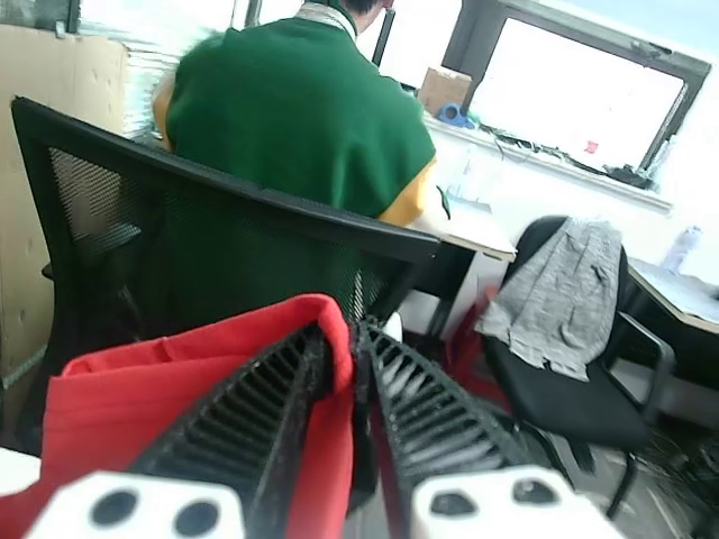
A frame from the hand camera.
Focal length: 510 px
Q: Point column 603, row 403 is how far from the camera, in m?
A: 1.59 m.
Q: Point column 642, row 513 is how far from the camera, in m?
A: 1.83 m.
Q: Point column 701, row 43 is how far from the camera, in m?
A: 2.05 m.
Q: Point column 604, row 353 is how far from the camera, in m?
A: 1.81 m.
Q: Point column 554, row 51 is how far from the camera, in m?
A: 2.17 m.
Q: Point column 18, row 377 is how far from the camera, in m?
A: 1.10 m.
